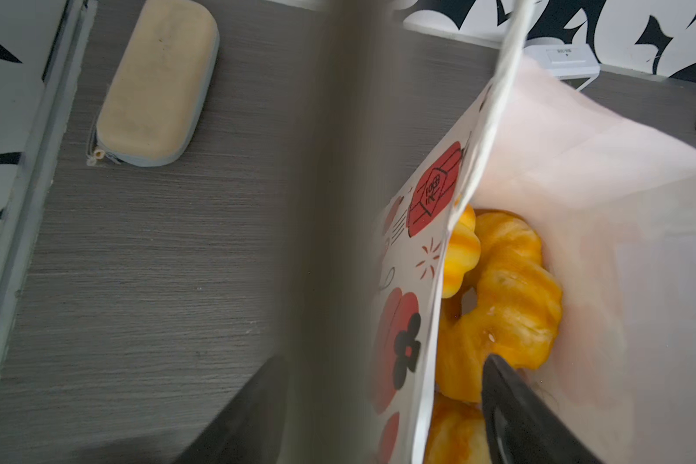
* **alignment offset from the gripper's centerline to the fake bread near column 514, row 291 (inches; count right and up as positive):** [3.7, -2.1]
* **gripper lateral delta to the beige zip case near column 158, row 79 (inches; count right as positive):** -8.8
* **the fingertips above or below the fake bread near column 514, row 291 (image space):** below
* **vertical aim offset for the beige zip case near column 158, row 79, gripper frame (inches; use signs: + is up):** 2.5
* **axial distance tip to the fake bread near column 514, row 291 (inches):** 3.8
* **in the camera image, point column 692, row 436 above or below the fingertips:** below
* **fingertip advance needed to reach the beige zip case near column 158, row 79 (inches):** 10.3
